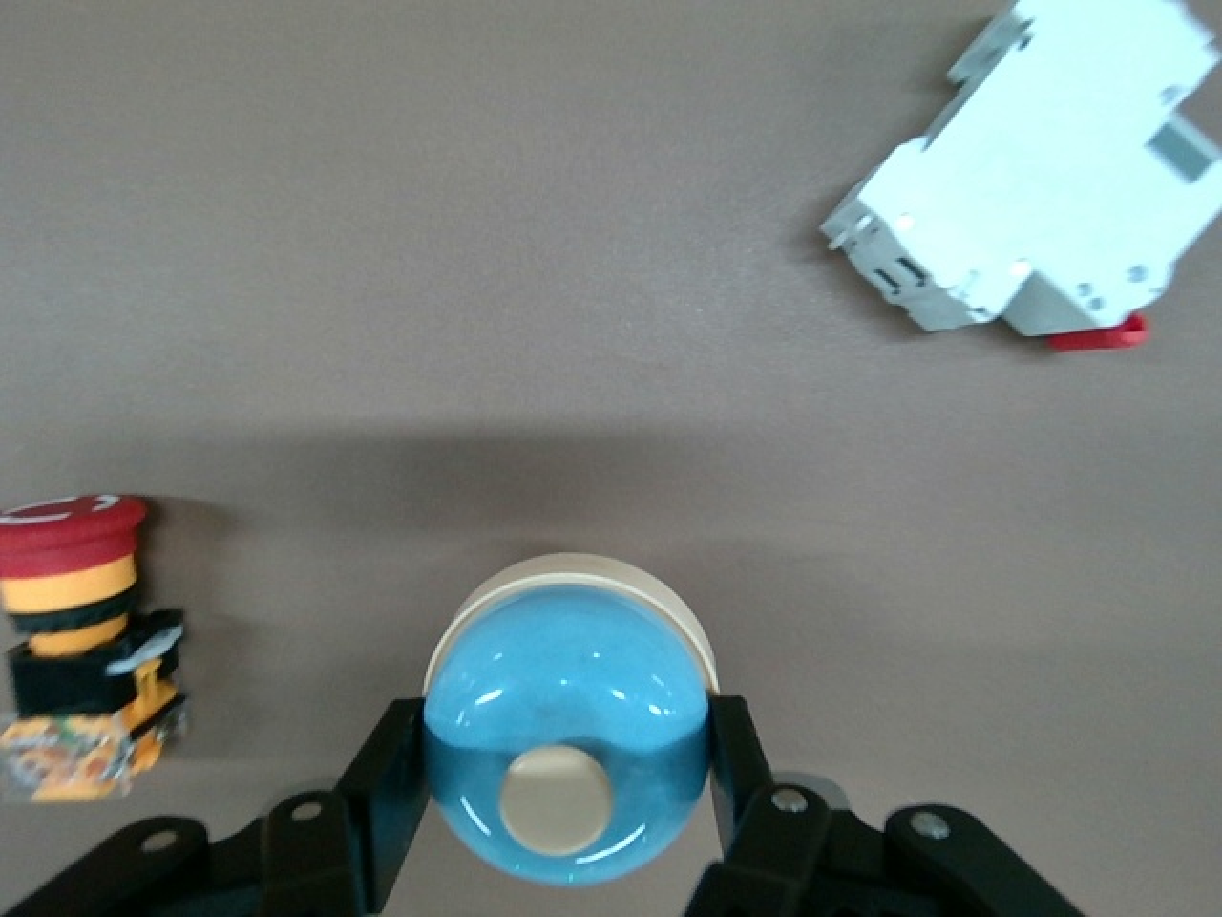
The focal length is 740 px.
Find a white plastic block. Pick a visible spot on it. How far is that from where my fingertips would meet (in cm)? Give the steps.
Where the fingertips would meet: pixel (566, 730), depth ≈ 16.4 cm
White plastic block: pixel (1045, 209), depth ≈ 16.6 cm
Forward = object depth − fingertip depth = 16.6 − 16.4 = 0.2 cm
Right of the fingertips ≈ 10.8 cm
Down from the fingertips ≈ -11.7 cm
Distance = √(forward² + right² + down²) = √(0.2² + 10.8² + (-11.7)²) = 15.9 cm
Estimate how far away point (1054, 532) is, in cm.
20.8
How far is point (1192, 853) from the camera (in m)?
0.218
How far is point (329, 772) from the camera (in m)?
0.220
